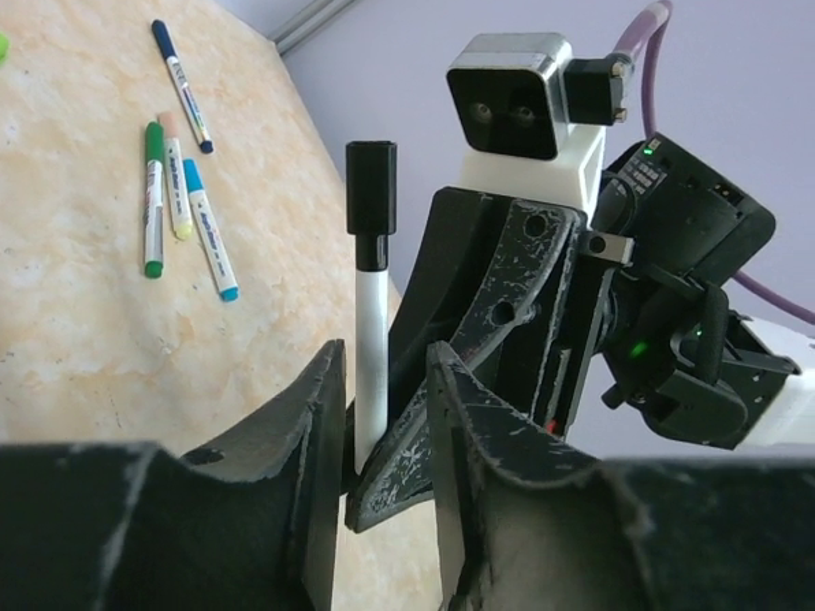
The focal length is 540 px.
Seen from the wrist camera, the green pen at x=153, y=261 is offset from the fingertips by 14.6 centimetres left.
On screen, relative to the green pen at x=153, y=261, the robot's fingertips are lower.
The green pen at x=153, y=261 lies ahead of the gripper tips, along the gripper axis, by 14.2 centimetres.
